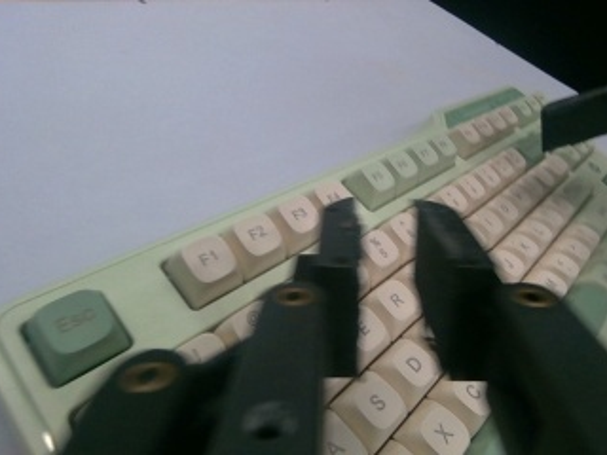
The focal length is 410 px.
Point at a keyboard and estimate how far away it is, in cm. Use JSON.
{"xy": [570, 239], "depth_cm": 21.0}
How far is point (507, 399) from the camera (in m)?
0.070
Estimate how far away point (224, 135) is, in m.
0.230
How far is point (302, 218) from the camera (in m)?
0.149
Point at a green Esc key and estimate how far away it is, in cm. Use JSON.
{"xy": [74, 332], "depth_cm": 9.9}
